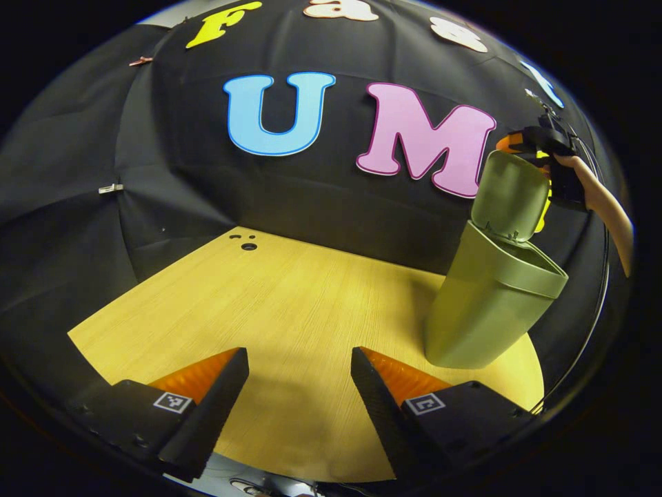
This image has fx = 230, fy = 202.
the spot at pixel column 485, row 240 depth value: 28cm
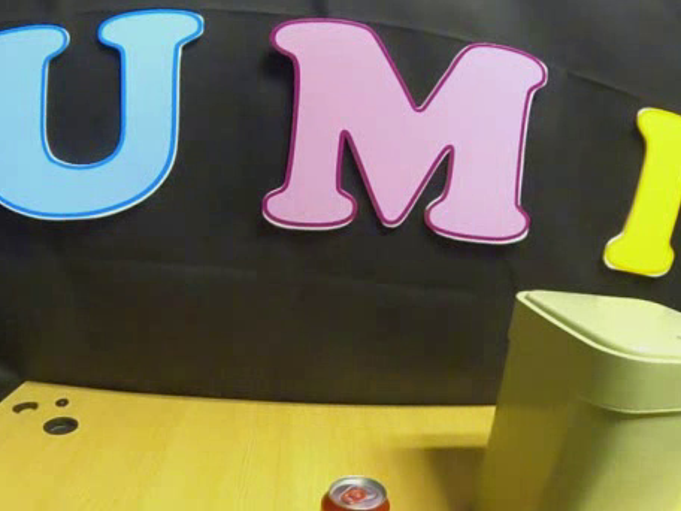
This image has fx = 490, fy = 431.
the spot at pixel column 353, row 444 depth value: 62cm
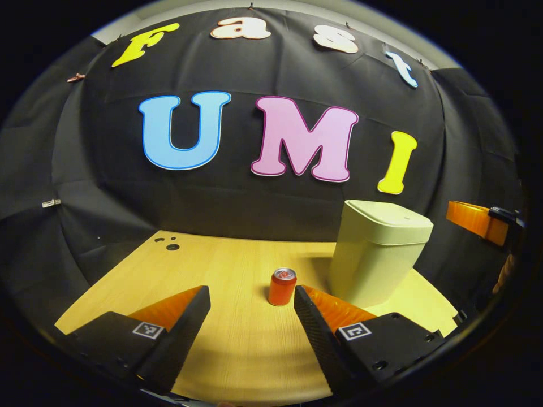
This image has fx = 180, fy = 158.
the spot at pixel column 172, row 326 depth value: 7cm
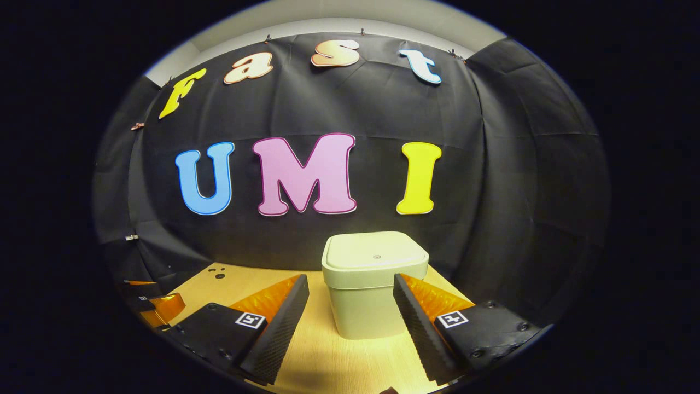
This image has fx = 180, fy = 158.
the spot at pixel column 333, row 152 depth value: 55cm
